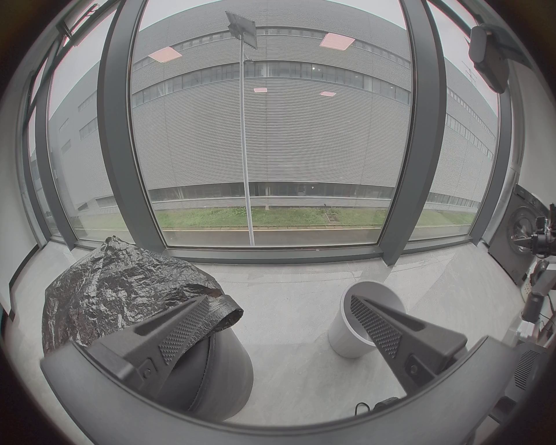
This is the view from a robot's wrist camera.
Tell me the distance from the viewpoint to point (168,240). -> 32.6 inches
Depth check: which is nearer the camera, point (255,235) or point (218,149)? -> point (218,149)
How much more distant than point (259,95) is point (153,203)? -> 8.2 inches
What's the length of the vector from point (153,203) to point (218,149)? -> 19.7 inches
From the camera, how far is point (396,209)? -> 28.5 inches
